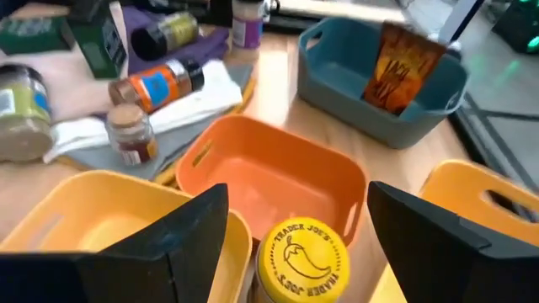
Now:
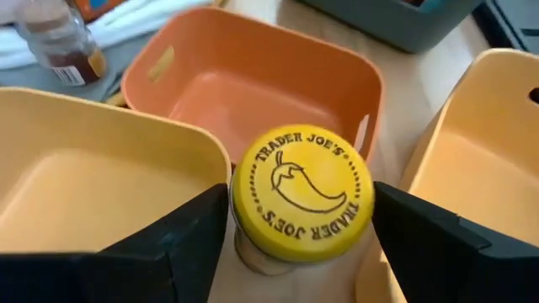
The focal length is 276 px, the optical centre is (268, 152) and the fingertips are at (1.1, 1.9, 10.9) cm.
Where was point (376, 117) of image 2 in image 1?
[361, 207]
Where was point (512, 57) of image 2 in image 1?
[462, 167]
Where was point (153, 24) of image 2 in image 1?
[195, 118]
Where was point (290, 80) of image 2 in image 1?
[299, 169]
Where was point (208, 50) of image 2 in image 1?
[236, 142]
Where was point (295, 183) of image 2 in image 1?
[298, 258]
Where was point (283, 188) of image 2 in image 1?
[291, 260]
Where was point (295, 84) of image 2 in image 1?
[302, 172]
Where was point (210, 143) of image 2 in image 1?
[237, 220]
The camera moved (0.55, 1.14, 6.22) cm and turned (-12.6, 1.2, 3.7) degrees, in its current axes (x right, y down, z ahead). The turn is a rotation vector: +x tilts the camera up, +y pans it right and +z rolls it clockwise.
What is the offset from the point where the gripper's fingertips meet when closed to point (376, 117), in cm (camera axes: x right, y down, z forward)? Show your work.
Same point in image 1: (361, 207)
Lens distortion: small
With the camera's turn undone = (361, 207) rotated by (12.6, -1.2, -3.7) degrees = (354, 140)
Disparity in y = 140 - 117 = 23 px
Pixels from centre = 140 - 152 = -12 px
Depth = (focal length × move down - pixels from centre × move ahead) / disparity = (276 × 1.14 - (-12) × 6.22) / 23 = (314.64 - (-74.64)) / 23 = 389.28 / 23 = 16.9 cm
Right of the camera = (x - centre x) × depth / focal length = (376 - 268) × 16.9 / 276 = 6.6 cm
Down from the camera = (y - centre y) × depth / focal length = (117 - 152) × 16.9 / 276 = -2.1 cm
From the fingertips = (right, down, depth) - fingertips = (6.6, -2.1, 16.9) - (1.1, 1.9, 10.9) = (5.5, -4.0, 6.0) cm
Between the fingers? no
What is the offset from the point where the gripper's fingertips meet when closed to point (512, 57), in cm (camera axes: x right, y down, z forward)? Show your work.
Same point in image 1: (462, 167)
Lens distortion: small
With the camera's turn undone = (462, 167) rotated by (12.6, -1.2, -3.7) degrees = (455, 94)
Disparity in x = 455 - 512 = -57 px
Pixels from centre = 455 - 268 = 187 px
Depth = (focal length × move right - pixels from centre × move ahead) / disparity = (276 × 0.55 - 187 × 6.22) / (-57) = (151.8 - 1163.14) / (-57) = -1011.34 / (-57) = 17.7 cm
Right of the camera ≈ 15.8 cm
Down from the camera ≈ -6.2 cm
From the fingertips = (right, down, depth) - fingertips = (15.8, -6.2, 17.7) - (1.1, 1.9, 10.9) = (14.7, -8.1, 6.8) cm
Between the fingers? no
